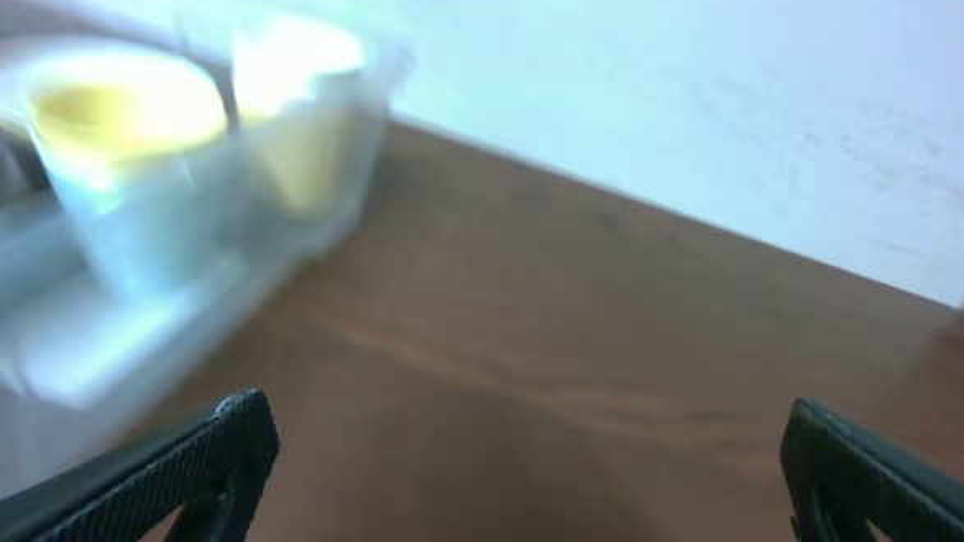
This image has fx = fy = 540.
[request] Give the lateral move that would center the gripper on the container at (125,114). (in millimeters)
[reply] left: 226 millimeters
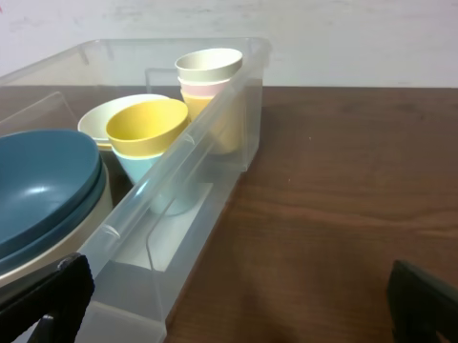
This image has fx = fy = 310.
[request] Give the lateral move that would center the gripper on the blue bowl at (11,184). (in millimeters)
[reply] left: 225 millimeters
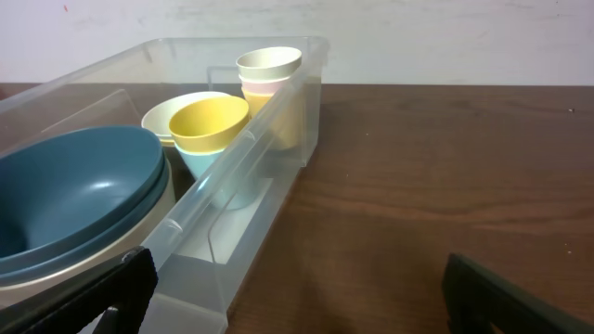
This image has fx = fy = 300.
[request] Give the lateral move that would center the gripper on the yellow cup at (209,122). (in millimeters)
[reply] left: 84 millimeters
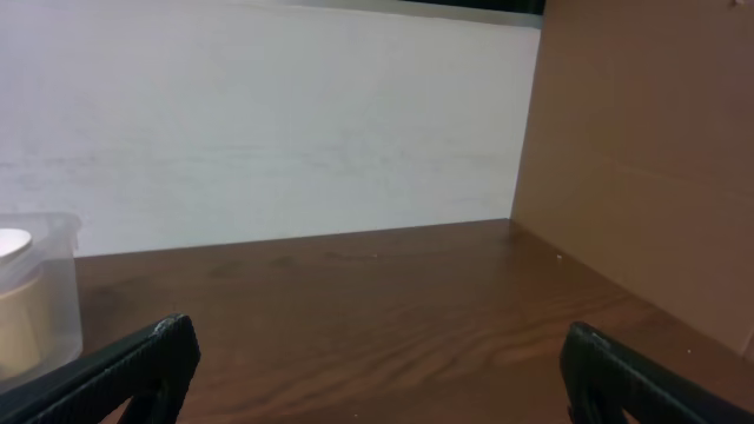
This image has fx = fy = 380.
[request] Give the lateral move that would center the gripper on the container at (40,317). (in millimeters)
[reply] left: 273 millimeters
